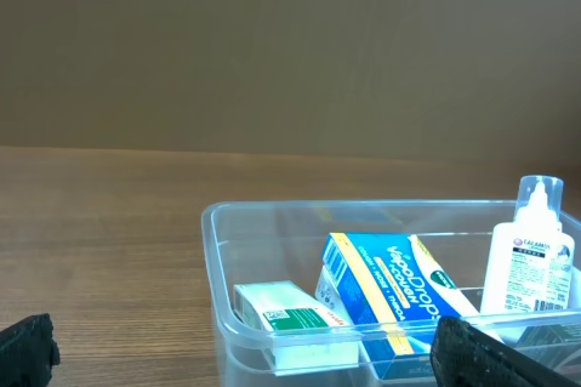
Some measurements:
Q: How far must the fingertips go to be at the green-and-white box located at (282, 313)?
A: The gap is 0.156 m.
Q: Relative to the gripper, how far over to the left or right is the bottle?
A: Best guess: 0.220 m right.
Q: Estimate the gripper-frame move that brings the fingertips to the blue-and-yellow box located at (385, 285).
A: Shift 0.094 m right, 0.099 m down and 0.141 m forward.
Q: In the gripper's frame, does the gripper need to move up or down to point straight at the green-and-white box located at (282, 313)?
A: It's down in the gripper's frame.
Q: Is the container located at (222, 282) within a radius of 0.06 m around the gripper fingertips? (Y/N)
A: N
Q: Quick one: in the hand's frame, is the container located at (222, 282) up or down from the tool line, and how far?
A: In the gripper's own frame, the vertical correction needed to align with the container located at (222, 282) is 0.073 m down.
